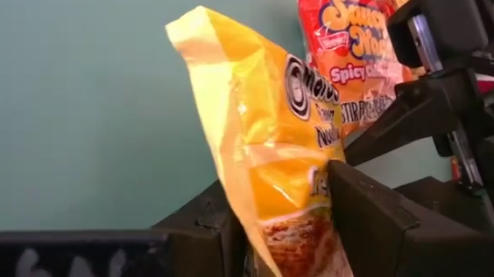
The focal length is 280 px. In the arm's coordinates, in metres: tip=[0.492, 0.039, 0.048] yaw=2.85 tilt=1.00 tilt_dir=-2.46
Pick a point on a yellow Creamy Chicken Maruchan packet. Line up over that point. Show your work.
Yellow Creamy Chicken Maruchan packet: pixel (268, 101)
Where the gripper would land: (230, 188)
Error right in the picture ~ -0.033 m, ignoring height (the point only appears right of the landing spot because of the viewpoint)
Error up in the picture ~ 0.010 m
Picture right, in the arm's axes = (cos(yaw), sin(yaw)) = (cos(2.85), sin(2.85)) = (-0.958, 0.287)
Picture up, in the arm's axes = (-sin(yaw), cos(yaw)) = (-0.287, -0.958)
Move = error right * picture right + error up * picture up = -0.033 * (-0.958, 0.287) + 0.010 * (-0.287, -0.958) = (0.029, -0.019) m
Target = tip + move = (0.492, 0.039) + (0.029, -0.019) = (0.521, 0.020) m
Distance to move = sqrt(0.029**2 + (-0.019)**2) = 0.035 m
Lined up before moving (within 0.02 m)? 0.035 >= 0.02, so no
